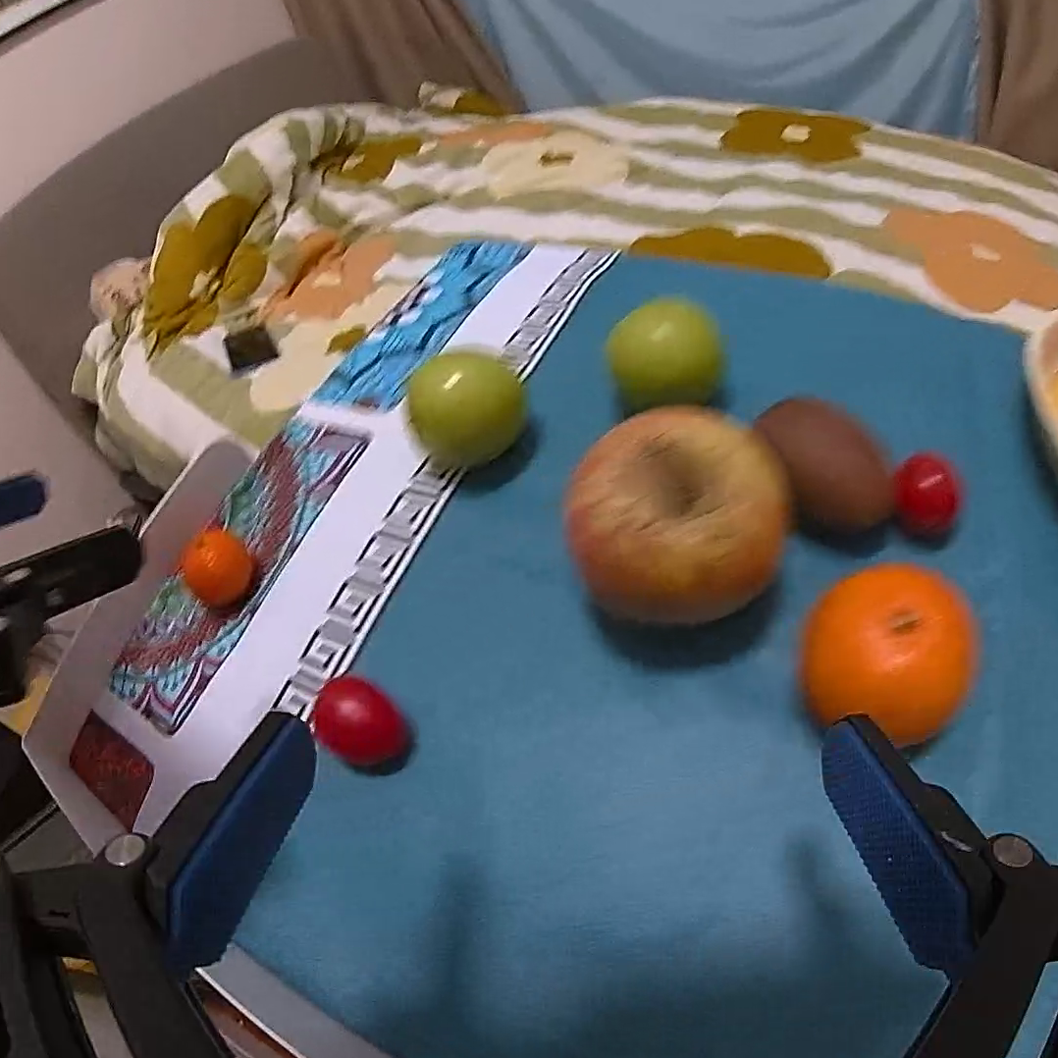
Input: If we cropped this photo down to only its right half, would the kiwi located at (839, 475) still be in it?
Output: yes
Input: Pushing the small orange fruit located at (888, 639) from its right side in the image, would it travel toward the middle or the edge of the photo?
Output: the middle
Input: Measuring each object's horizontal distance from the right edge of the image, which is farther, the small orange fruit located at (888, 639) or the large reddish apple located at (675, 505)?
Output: the large reddish apple
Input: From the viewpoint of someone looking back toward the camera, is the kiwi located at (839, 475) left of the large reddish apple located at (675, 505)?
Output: yes
